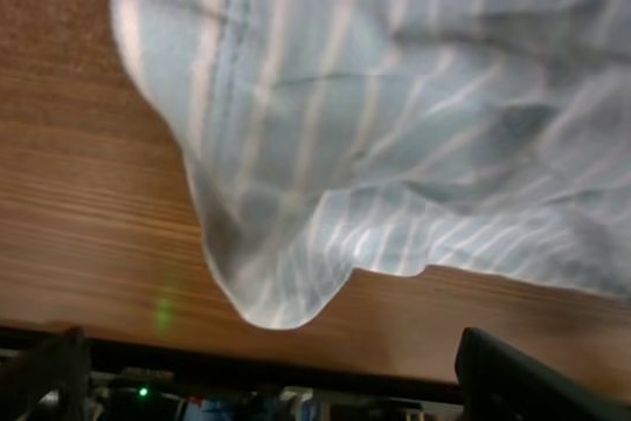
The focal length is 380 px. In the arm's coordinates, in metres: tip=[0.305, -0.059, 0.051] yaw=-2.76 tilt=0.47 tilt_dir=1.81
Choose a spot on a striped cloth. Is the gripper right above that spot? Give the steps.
Striped cloth: at (411, 135)
Going straight down, the gripper lands at: (287, 172)
Offset right in the picture ≈ 0.038 m
Offset up in the picture ≈ 0.017 m
Picture right, in the arm's axes = (cos(yaw), sin(yaw)) = (cos(-2.76), sin(-2.76)) = (-0.928, -0.372)
Picture up, in the arm's axes = (-sin(yaw), cos(yaw)) = (0.372, -0.928)
Move = offset right × picture right + offset up × picture up = 0.038 × (-0.928, -0.372) + 0.017 × (0.372, -0.928) = (-0.029, -0.030) m
Goal = tip + move = (0.305, -0.059) + (-0.029, -0.030) = (0.276, -0.089) m
Length of the move = √((-0.029)² + (-0.030)²) = 0.042 m
Lined up (within 0.02 m)? 0.042 ≥ 0.02, so no
